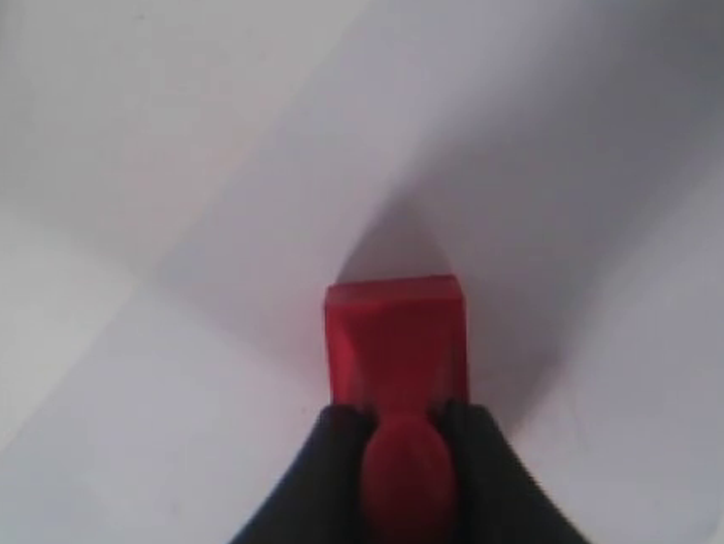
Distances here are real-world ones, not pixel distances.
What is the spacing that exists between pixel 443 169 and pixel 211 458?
0.060 meters

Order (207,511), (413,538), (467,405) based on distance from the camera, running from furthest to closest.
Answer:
(207,511), (467,405), (413,538)

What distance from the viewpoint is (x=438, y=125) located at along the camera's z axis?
0.123 m

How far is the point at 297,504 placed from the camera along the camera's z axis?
0.090m

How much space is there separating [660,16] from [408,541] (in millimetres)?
81

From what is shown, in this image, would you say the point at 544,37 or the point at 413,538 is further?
the point at 544,37

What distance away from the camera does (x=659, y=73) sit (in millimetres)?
121

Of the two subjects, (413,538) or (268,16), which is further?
(268,16)

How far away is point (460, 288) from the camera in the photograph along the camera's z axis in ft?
0.392

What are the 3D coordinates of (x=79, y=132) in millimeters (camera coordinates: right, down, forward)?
(-42, -21, 124)

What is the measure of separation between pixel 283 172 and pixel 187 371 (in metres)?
0.035

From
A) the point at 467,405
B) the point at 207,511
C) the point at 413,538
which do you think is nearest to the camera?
the point at 413,538

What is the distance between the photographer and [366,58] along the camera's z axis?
121 millimetres

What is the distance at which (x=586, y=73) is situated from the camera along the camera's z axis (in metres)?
0.121

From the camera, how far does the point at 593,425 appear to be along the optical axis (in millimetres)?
134

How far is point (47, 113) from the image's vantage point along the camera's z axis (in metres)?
0.124

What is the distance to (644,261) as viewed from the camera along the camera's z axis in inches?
5.03

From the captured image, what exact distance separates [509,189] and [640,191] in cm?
2.0

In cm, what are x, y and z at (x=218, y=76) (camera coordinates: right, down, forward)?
(-2.1, -2.9, 12.2)

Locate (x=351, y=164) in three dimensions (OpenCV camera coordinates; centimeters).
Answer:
(-0.2, -1.6, 12.5)

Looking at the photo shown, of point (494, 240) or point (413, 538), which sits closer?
point (413, 538)

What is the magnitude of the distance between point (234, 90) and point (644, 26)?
0.061 m
